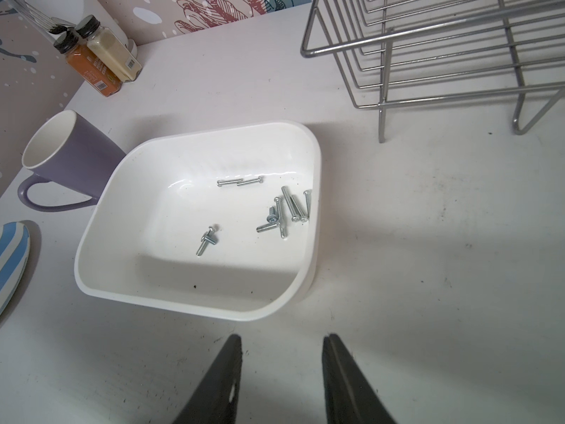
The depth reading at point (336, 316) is 7.9 inches.
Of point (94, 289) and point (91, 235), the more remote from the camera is point (91, 235).
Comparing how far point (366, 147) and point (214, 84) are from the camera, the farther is point (214, 84).
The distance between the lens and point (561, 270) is 6.6 inches.
